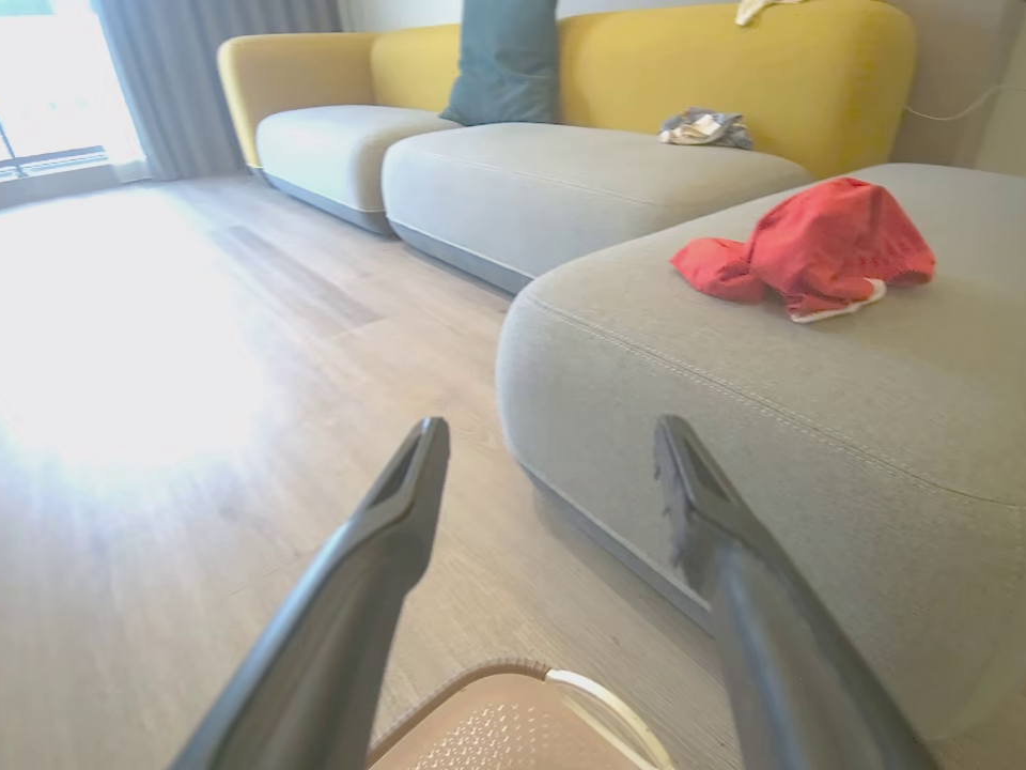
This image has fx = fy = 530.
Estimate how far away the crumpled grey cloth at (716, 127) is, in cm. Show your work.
Real span ≈ 19.4 cm
Opposite edges: (662, 124), (748, 130)
Span in the image = √((748 − 662)² + (130 − 124)²) = 86 px
Depth = focal length × real span / span in the image = 530 × 19.4 / 86 = 119.6 cm
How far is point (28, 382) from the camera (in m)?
1.067
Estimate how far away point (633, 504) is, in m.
0.530
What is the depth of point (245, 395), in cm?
101.4
